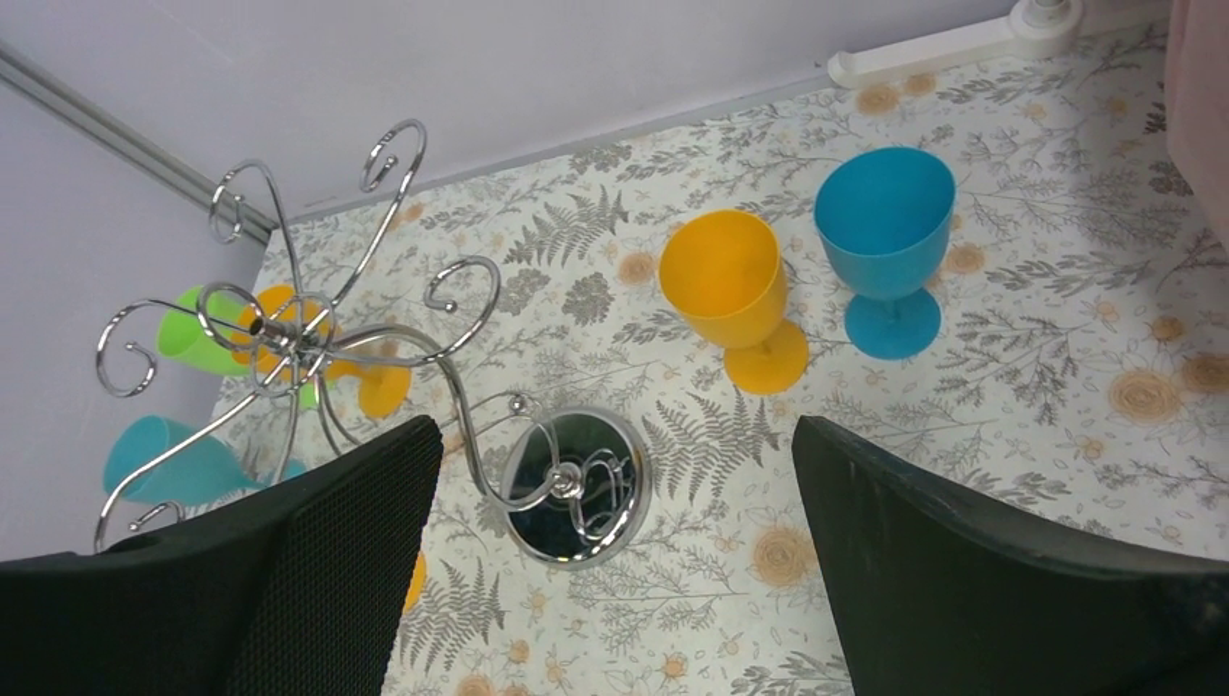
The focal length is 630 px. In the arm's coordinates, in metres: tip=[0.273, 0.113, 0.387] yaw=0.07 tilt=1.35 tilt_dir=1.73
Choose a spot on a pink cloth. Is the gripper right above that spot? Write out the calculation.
Pink cloth: at (1196, 58)
Where the gripper would land: (818, 588)
Offset right in the image ~ 0.263 m
Offset up in the image ~ 0.254 m
Image right, in the arm's axes = (cos(yaw), sin(yaw)) = (cos(0.07), sin(0.07)) = (0.998, 0.070)
Image up, in the arm's axes = (-sin(yaw), cos(yaw)) = (-0.070, 0.998)
Move = offset right * image right + offset up * image up = 0.263 * (0.998, 0.070) + 0.254 * (-0.070, 0.998) = (0.245, 0.272) m
Target = tip + move = (0.273, 0.113) + (0.245, 0.272) = (0.518, 0.385) m
Length of the move = sqrt(0.245**2 + 0.272**2) = 0.366 m
Lined up (within 0.02 m)? 0.366 >= 0.02, so no
